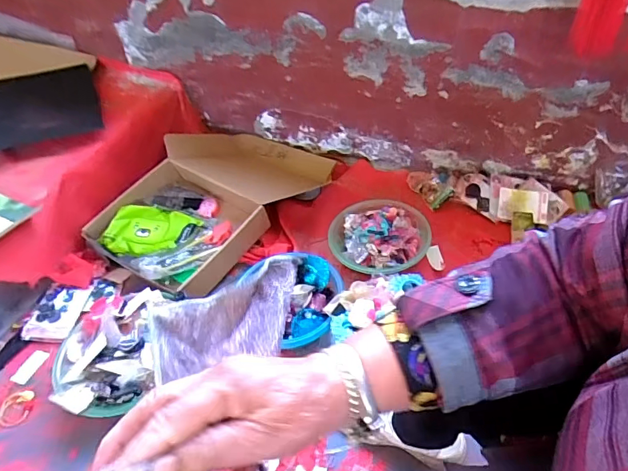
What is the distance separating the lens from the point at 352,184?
46.57 inches

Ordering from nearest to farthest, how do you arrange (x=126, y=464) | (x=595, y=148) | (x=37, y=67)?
(x=126, y=464) < (x=595, y=148) < (x=37, y=67)

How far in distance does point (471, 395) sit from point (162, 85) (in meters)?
1.366

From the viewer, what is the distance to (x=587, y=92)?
0.901 metres

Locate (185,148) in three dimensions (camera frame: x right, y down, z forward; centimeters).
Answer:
(-34.2, -24.4, 121.9)

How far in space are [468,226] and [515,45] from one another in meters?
0.446

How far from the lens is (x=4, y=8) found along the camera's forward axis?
4.743 feet

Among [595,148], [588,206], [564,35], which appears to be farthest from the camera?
[588,206]

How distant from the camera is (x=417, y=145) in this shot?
3.894 feet

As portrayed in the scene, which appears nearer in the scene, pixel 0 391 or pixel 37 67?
pixel 0 391

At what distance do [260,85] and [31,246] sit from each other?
700 millimetres

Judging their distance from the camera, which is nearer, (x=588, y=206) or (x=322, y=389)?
(x=322, y=389)

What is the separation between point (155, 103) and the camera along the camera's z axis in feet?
4.056

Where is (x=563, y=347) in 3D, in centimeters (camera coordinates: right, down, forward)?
(17.8, 8.0, 28.1)

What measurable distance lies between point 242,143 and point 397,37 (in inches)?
22.09

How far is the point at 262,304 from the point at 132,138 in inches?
36.25

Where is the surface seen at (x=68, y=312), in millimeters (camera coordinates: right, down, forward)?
(-505, 158, 995)

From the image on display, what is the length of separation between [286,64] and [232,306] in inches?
38.61

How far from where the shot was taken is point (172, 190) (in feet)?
3.794

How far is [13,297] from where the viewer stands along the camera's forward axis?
97.0 cm

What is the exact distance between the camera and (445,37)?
947 millimetres

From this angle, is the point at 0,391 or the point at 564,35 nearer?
the point at 564,35

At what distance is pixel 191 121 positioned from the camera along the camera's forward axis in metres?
1.367
